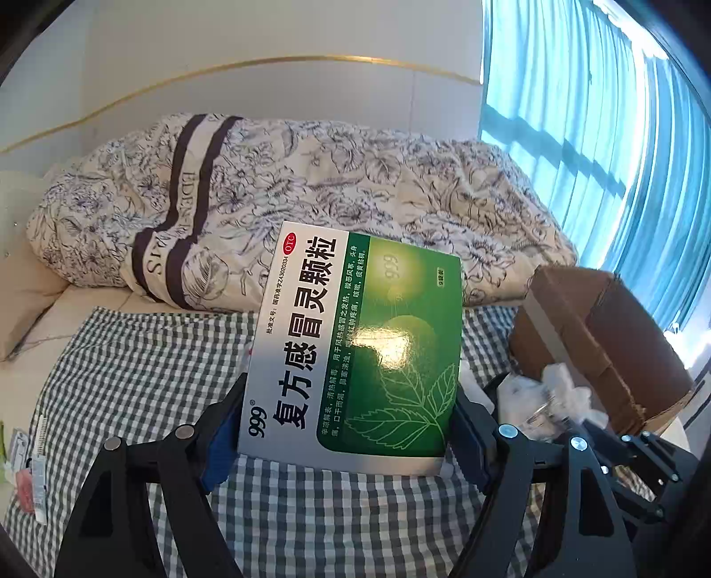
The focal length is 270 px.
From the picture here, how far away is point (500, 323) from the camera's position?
16.88 inches

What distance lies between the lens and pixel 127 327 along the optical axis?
0.394 meters

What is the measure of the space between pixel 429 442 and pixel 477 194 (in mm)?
616

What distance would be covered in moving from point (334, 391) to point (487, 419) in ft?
0.176

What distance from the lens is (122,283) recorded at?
1.463 feet

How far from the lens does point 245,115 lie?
895mm

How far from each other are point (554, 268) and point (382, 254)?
0.354m

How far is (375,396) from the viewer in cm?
8.9

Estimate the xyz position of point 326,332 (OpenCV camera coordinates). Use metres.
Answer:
(-0.006, 0.009, 0.094)

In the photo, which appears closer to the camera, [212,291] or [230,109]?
[212,291]

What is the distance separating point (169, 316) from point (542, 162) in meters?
1.780

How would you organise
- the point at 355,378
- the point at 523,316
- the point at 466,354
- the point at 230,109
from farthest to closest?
the point at 230,109 > the point at 466,354 > the point at 523,316 > the point at 355,378

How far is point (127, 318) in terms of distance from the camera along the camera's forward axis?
1.344 ft

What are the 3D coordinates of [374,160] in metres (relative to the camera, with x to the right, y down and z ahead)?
(0.074, -0.362, 0.617)

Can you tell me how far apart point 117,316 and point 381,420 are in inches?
22.24

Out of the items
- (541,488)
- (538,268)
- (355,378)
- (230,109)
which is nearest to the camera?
(355,378)

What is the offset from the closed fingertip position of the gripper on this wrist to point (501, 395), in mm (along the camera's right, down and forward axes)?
(122, 35, 49)

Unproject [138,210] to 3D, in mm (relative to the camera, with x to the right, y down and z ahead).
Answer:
(-545, -250, 542)

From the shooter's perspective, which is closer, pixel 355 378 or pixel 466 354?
pixel 355 378

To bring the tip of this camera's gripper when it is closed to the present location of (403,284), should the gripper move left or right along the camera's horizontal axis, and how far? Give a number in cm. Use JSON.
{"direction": "right", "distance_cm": 2.2}

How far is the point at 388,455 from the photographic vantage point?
3.30 inches

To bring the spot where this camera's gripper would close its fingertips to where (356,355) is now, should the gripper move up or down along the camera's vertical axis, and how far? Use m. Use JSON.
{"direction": "up", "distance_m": 0.018}

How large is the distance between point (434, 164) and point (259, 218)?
1.469 feet

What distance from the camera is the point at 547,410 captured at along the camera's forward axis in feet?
0.480

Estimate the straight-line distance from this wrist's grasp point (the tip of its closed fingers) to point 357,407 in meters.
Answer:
0.043

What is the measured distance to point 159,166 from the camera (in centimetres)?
54.1
